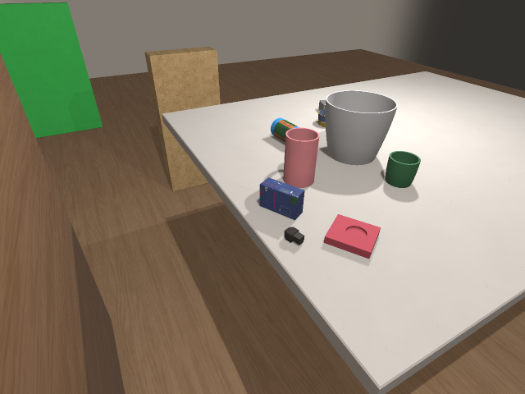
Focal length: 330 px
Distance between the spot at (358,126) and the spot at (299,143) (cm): 15.3
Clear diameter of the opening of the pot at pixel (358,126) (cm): 14.8
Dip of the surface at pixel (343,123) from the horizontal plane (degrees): 84
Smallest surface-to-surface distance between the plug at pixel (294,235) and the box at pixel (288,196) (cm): 3.7
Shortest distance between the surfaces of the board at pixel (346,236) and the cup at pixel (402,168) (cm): 16.3
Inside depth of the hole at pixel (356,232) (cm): 0.4
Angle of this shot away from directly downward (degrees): 55
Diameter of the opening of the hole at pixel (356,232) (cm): 3.4
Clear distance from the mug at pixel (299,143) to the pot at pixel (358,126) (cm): 7.7
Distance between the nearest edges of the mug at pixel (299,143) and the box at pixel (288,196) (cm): 6.5
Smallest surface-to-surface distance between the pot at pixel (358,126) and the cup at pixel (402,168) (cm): 4.5
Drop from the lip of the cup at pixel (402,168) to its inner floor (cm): 5.4
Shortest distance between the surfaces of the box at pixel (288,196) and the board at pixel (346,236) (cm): 6.2
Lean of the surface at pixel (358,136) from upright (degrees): 9
